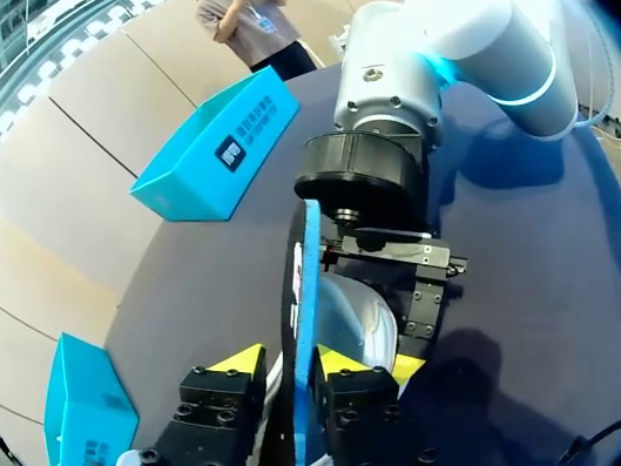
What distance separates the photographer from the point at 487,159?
24.9 centimetres

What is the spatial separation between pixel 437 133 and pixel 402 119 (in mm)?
36

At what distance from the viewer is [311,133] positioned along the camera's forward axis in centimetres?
47.2

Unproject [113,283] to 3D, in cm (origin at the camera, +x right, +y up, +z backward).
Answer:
(-149.1, -35.9, -141.9)

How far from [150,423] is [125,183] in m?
1.700

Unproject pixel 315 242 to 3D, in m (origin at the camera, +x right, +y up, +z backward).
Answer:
(0.002, -0.004, -0.100)

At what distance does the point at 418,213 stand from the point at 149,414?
0.460 m

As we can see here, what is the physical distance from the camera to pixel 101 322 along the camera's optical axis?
1.478m

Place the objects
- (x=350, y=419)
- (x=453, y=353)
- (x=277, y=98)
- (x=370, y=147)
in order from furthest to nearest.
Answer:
(x=277, y=98) → (x=453, y=353) → (x=370, y=147) → (x=350, y=419)

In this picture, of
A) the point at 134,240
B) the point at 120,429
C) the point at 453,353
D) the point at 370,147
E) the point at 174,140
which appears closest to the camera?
the point at 370,147

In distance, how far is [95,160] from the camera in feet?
3.825

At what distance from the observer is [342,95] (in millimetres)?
180

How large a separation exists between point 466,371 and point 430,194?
194 mm

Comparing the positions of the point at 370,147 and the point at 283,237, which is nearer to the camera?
the point at 370,147

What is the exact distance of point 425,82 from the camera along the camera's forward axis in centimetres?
15.7

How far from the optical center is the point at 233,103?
0.417 metres

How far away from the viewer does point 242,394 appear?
0.068 meters

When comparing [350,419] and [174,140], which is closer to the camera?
[350,419]

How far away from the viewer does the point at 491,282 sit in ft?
0.593

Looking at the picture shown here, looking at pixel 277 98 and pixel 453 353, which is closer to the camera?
pixel 453 353

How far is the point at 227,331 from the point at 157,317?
20.3 centimetres

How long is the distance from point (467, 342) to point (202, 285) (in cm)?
36.9

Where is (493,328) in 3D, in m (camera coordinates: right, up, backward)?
(0.159, -0.076, -0.158)
